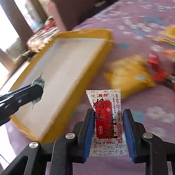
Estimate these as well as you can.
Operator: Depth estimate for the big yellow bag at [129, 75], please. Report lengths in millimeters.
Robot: Roughly 203 millimeters from the viewpoint.
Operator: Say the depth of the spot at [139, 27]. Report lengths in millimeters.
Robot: About 324 millimeters from the camera.
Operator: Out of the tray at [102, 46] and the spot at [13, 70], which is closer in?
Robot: The tray at [102, 46] is in front.
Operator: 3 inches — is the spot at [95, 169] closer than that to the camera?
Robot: Nope.
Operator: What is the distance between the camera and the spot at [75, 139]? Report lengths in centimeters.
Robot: I'd estimate 7.9 centimeters.
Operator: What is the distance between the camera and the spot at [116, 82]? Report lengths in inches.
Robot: Its depth is about 8.4 inches.
